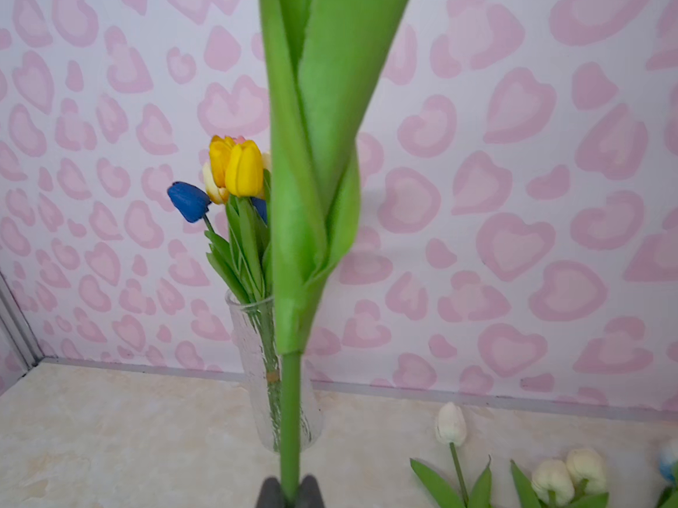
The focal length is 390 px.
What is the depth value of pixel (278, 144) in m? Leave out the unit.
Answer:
0.075
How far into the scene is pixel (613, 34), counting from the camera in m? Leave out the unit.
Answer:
0.372
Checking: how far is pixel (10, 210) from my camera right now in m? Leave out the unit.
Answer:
0.617
